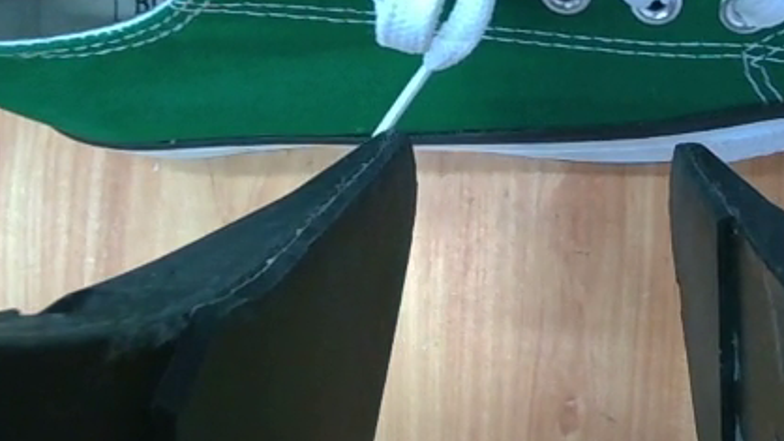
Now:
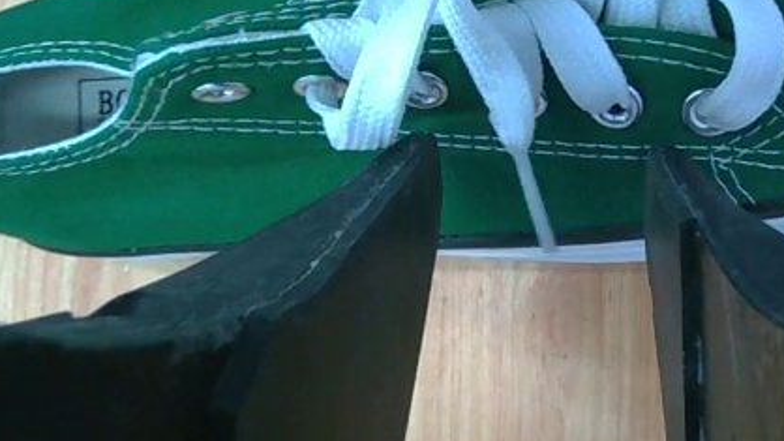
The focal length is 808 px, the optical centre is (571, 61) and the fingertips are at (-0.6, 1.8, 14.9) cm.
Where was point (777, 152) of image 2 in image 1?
out of view
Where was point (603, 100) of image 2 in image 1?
out of view
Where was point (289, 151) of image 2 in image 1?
[336, 40]
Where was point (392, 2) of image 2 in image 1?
out of view
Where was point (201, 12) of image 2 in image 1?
out of view
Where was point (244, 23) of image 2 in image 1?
out of view
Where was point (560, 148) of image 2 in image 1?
[599, 44]
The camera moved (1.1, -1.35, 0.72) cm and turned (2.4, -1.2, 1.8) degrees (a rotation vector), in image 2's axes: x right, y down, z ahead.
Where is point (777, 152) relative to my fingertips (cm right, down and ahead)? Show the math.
Same point in image 1: out of view, so can't triangulate
Depth ≈ 14.4 cm
Right of the camera = (x - centre x) × depth / focal length = (777 - 571) × 14.4 / 808 = 3.7 cm
Down from the camera = (y - centre y) × depth / focal length = (152 - 61) × 14.4 / 808 = 1.6 cm
Offset = (right, down, depth) - fingertips = (3.7, 1.6, 14.4) - (-0.6, 1.8, 14.9) = (4.3, -0.2, -0.5) cm
Between the fingers? maybe
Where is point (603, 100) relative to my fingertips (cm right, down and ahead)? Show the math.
Same point in image 1: out of view, so can't triangulate
Depth ≈ 14.2 cm
Right of the camera = (x - centre x) × depth / focal length = (603 - 571) × 14.2 / 808 = 0.6 cm
Down from the camera = (y - centre y) × depth / focal length = (100 - 61) × 14.2 / 808 = 0.7 cm
Offset = (right, down, depth) - fingertips = (0.6, 0.7, 14.2) - (-0.6, 1.8, 14.9) = (1.2, -1.1, -0.7) cm
Between the fingers? maybe
